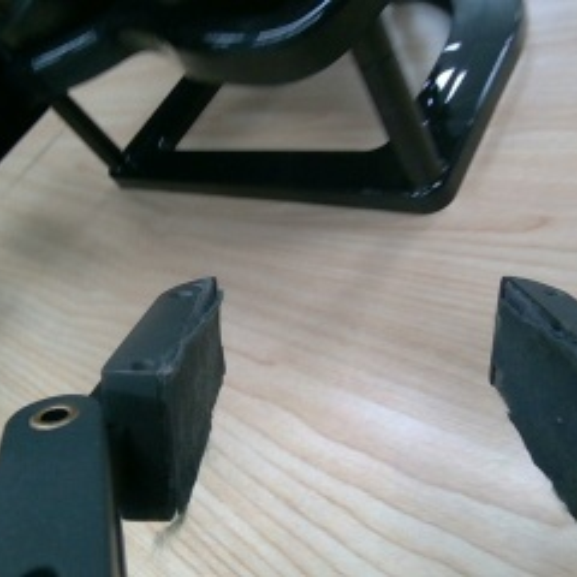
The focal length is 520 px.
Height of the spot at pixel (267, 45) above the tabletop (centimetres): 10.1
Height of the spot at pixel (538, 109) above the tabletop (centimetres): 0.0
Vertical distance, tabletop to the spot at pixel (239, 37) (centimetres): 10.5
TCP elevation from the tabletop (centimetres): 8.8
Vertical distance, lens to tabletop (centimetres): 17.6
